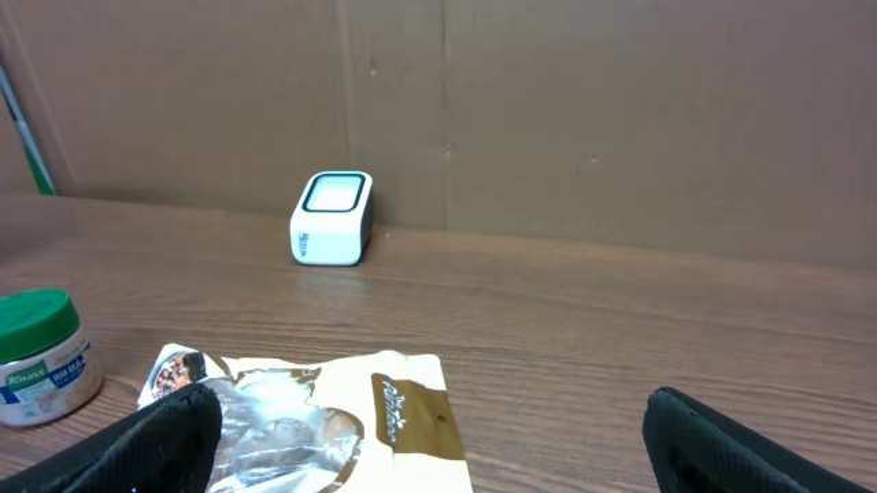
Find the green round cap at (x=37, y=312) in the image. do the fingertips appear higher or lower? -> lower
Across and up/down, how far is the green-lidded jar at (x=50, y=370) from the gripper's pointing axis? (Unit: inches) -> 11 in left, 6 in down
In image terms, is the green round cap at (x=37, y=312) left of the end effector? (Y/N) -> Y
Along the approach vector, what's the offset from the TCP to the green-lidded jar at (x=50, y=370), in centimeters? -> 18 cm
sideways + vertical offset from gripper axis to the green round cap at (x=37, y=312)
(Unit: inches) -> 11 in left, 4 in down
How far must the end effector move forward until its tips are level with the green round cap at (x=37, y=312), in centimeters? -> 20 cm
